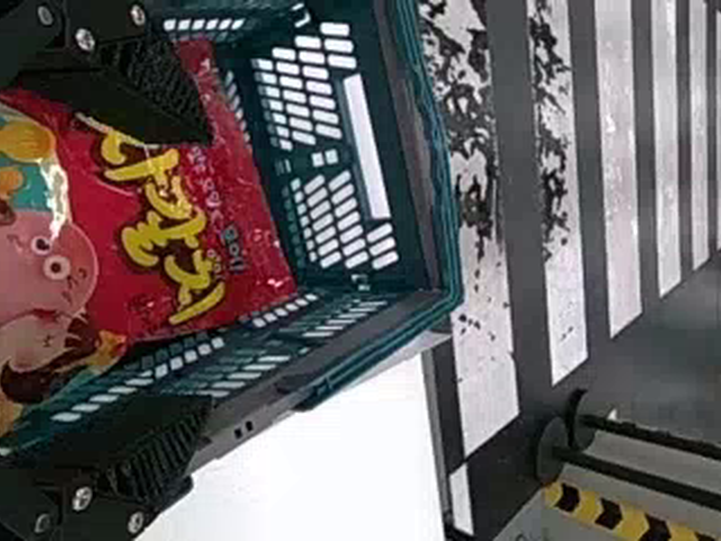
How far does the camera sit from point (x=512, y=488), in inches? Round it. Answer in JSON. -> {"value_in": 84}
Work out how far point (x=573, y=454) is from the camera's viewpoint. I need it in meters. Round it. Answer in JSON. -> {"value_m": 2.20}
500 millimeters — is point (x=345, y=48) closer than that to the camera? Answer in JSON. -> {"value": true}
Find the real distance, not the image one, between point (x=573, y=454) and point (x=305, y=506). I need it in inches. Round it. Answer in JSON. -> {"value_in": 85}
